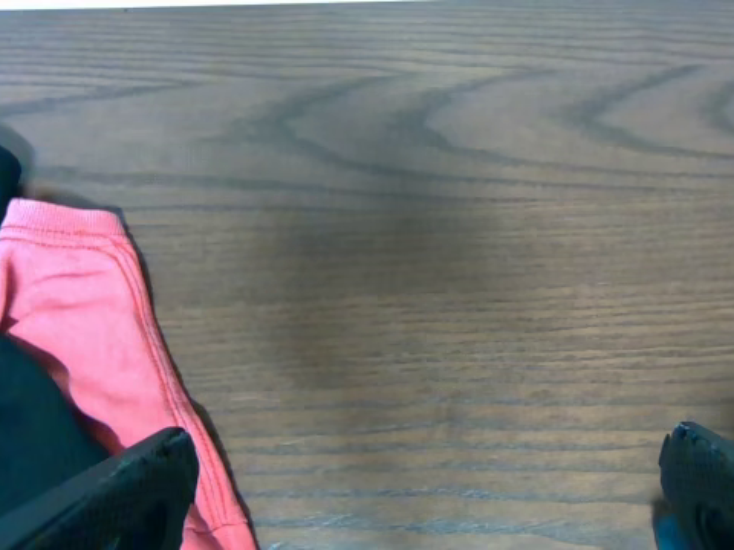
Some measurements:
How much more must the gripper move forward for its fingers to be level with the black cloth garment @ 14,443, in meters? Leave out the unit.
0.090

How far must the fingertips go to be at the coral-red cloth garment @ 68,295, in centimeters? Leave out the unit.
23.8

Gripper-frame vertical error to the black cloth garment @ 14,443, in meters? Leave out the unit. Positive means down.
0.089

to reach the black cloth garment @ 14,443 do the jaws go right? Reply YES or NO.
NO

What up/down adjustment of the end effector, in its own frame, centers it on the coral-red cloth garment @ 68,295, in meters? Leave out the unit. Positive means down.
0.045

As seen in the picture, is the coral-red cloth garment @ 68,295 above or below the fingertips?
above

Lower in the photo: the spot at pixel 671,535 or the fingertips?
the spot at pixel 671,535

